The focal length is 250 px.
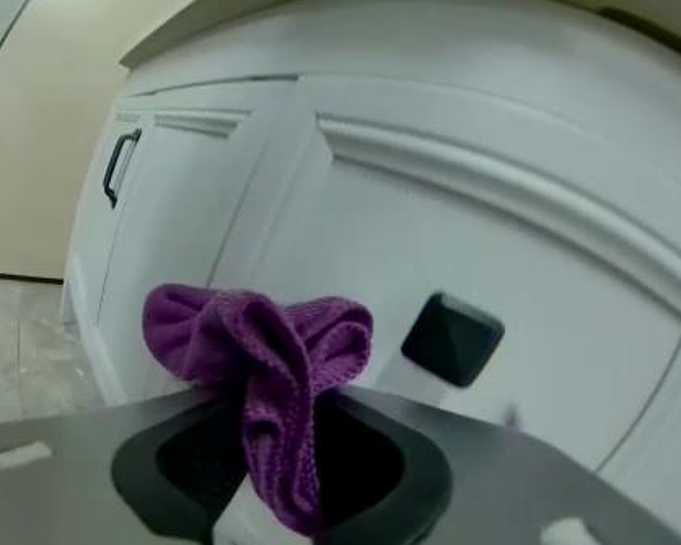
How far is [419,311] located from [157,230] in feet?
0.807

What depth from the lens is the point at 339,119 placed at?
0.123 metres

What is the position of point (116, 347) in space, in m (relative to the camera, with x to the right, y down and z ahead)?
(-0.299, 0.108, 0.245)

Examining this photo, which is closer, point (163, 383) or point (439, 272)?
point (439, 272)

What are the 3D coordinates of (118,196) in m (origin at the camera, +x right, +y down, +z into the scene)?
(-0.327, -0.114, 0.265)

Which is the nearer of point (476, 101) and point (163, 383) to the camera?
point (476, 101)

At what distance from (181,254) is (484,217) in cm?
21.2

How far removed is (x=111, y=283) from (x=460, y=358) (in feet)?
1.333

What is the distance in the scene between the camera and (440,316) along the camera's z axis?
90 mm

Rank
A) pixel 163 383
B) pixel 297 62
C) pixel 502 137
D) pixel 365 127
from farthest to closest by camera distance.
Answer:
pixel 163 383 > pixel 297 62 > pixel 365 127 > pixel 502 137

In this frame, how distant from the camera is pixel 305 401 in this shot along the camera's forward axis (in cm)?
8.5

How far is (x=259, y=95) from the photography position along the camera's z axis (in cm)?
15.2

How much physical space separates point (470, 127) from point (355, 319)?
0.100m

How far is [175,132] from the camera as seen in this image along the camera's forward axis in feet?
0.675

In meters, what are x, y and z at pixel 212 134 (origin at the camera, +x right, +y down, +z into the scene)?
(-0.107, -0.121, 0.176)

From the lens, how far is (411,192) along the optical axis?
0.366 ft

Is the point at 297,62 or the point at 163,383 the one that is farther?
the point at 163,383

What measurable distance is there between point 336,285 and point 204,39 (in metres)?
0.353

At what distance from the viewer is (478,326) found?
84 mm

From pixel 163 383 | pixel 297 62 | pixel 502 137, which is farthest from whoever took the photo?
pixel 163 383

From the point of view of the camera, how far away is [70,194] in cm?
55.7

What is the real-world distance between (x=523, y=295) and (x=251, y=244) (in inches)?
5.57

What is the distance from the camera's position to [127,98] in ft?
1.056
